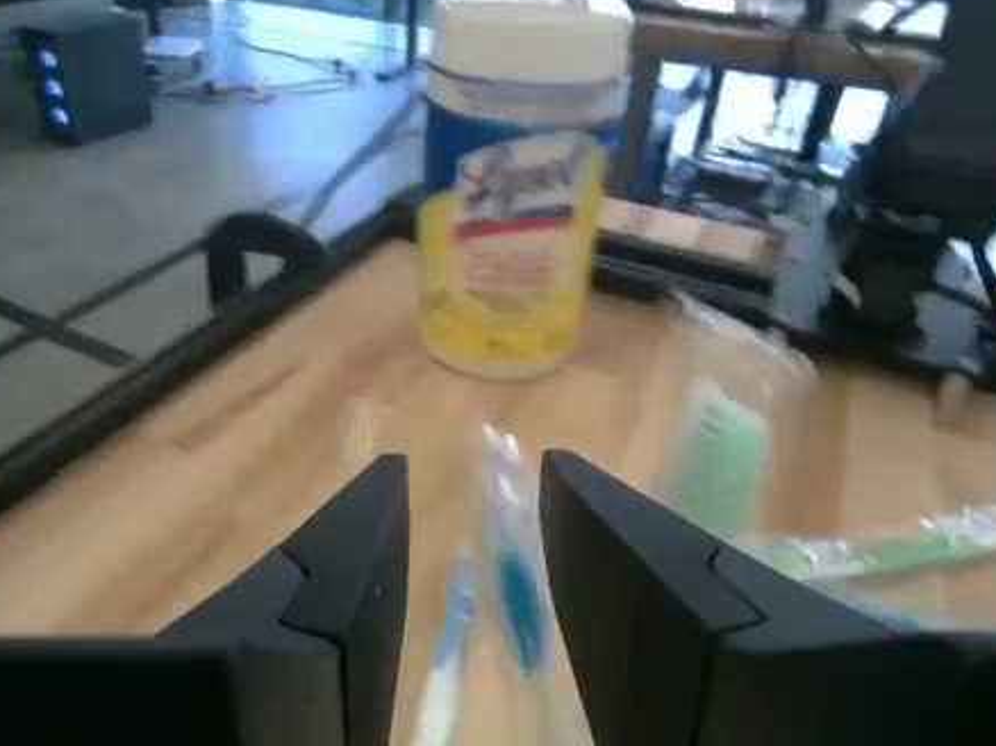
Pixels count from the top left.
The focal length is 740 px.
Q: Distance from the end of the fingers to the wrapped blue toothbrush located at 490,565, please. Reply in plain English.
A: The wrapped blue toothbrush located at 490,565 is 9.6 inches away.
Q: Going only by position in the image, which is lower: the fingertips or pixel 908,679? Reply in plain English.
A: Pixel 908,679 is lower in the image.
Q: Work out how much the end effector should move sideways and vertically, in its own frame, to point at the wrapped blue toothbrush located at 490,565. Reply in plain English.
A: In the gripper's own frame, pointing the fingers straight at the wrapped blue toothbrush located at 490,565 calls for a shift of 0.9 inches right and 6.1 inches down.
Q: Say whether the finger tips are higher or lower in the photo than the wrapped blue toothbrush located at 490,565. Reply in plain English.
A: The finger tips are higher in the photo.
